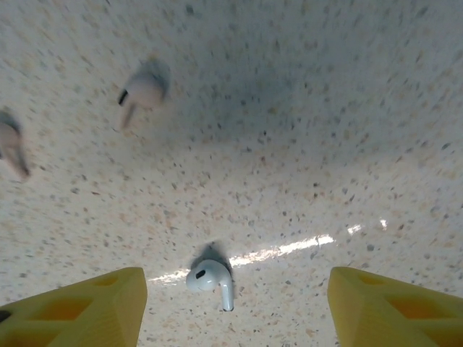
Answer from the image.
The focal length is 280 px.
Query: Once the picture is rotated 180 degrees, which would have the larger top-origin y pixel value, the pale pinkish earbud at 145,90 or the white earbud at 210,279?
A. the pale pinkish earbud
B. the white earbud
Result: A.
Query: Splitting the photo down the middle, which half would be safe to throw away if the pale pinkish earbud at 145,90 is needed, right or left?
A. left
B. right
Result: B.
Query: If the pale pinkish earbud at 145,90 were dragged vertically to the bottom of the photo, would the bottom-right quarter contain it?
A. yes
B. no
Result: B.
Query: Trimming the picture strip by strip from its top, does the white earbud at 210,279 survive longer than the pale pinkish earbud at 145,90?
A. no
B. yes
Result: B.
